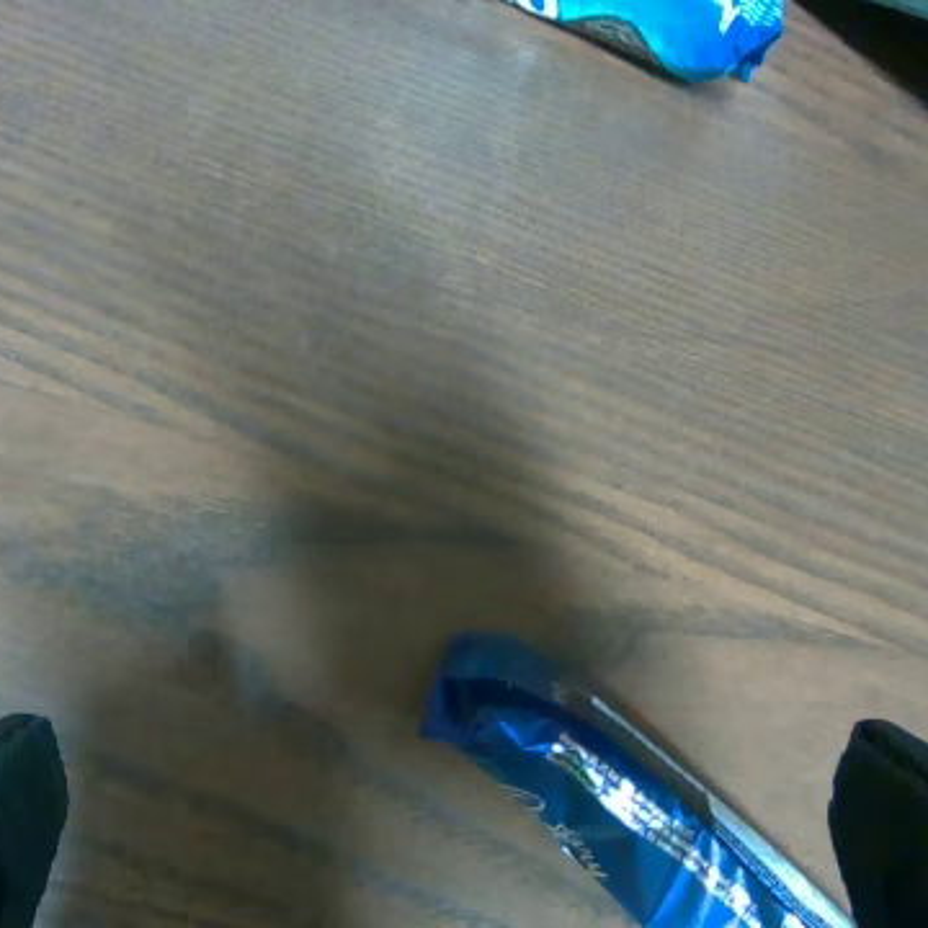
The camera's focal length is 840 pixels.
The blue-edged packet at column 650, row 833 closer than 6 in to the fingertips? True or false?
True
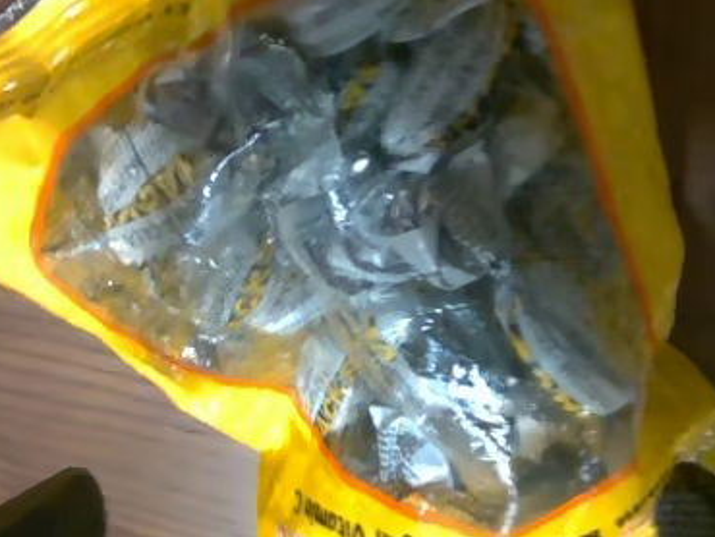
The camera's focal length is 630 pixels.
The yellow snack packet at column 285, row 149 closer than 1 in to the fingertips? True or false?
False
